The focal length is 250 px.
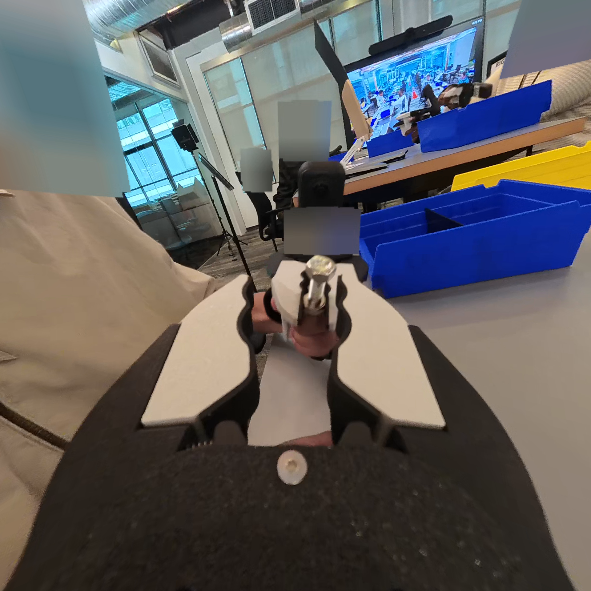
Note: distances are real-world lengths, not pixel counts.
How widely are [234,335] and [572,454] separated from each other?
26.5cm

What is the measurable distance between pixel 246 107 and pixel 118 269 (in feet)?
17.649

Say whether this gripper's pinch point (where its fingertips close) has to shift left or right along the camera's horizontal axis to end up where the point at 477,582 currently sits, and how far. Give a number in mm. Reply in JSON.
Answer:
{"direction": "right", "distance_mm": 27}

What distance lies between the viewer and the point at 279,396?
0.983 feet

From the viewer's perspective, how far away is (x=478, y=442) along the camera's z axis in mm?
57

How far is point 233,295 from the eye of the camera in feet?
0.350

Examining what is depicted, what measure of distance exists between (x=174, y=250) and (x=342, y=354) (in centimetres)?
462.2

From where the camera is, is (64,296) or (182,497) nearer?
(182,497)

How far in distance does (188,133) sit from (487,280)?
3.899 meters

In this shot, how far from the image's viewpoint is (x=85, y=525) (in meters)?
0.045

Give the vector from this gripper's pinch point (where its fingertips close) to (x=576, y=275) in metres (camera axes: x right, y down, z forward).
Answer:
(0.391, -0.018, 0.201)

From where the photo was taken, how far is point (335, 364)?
0.250 ft

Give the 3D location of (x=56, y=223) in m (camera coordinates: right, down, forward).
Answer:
(-0.250, -0.076, 0.260)

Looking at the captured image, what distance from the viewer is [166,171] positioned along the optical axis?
173.46 inches

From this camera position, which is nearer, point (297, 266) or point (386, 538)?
point (386, 538)

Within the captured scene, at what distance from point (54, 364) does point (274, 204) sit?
3146 mm

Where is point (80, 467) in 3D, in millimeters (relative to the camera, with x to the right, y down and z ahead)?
(-45, 36, 52)

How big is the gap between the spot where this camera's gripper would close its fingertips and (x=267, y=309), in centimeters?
19.9

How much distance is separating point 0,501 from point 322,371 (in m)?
0.279

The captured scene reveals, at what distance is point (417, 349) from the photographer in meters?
0.082

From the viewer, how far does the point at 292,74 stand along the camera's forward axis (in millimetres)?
4153

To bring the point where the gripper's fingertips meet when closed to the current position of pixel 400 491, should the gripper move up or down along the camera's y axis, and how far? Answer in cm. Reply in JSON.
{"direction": "down", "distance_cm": 4.6}

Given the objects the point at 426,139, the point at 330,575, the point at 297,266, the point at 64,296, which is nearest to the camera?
the point at 330,575

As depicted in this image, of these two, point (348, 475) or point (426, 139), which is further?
point (426, 139)

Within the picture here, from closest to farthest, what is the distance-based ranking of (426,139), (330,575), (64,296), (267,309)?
(330,575), (64,296), (267,309), (426,139)

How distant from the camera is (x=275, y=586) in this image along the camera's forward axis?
3.6 centimetres

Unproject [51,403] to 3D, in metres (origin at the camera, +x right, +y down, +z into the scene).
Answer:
(-0.211, 0.093, 0.214)
